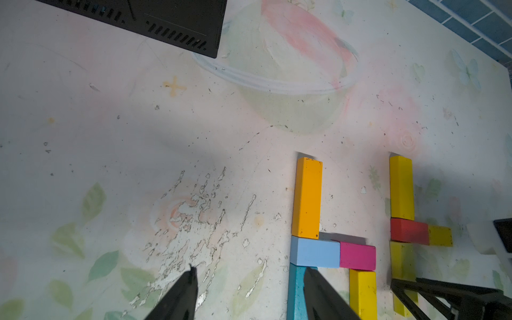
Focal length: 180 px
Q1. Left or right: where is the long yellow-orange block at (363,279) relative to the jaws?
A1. right

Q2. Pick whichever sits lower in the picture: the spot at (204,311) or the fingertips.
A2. the spot at (204,311)

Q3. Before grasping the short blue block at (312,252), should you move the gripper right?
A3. yes

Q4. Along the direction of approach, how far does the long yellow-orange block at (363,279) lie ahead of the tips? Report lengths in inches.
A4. 3.1 inches

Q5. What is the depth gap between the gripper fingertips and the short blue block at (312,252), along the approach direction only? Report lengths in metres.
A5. 0.080 metres

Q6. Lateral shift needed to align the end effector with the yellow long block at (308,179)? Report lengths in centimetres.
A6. right by 6.9 centimetres

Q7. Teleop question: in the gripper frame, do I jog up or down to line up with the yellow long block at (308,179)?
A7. down

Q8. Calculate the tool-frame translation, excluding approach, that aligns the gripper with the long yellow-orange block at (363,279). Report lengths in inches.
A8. right by 5.5 inches; down by 5.2 inches

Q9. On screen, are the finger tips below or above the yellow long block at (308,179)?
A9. below

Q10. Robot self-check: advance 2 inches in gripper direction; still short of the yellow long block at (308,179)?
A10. yes

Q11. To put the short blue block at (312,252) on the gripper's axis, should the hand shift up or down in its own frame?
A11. down

